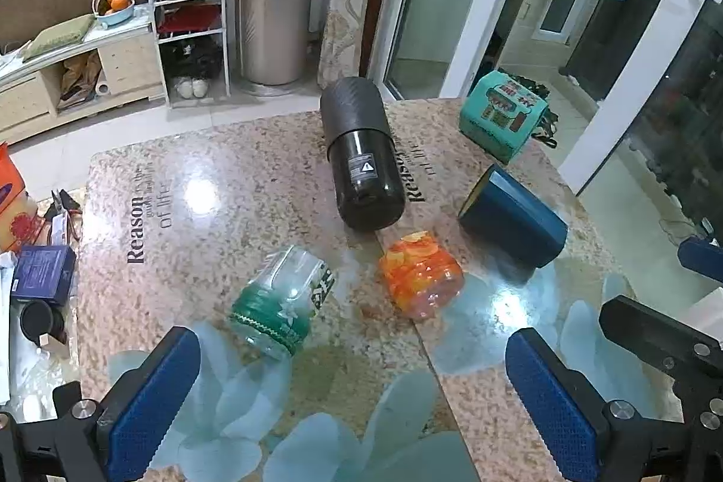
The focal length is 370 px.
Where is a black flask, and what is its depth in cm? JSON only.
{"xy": [361, 153], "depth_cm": 35.3}
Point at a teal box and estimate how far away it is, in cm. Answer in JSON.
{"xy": [500, 113], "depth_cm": 42.8}
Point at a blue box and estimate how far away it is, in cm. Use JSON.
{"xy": [56, 258], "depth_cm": 87.8}
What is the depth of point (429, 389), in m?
0.299
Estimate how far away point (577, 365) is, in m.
0.326
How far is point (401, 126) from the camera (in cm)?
49.3
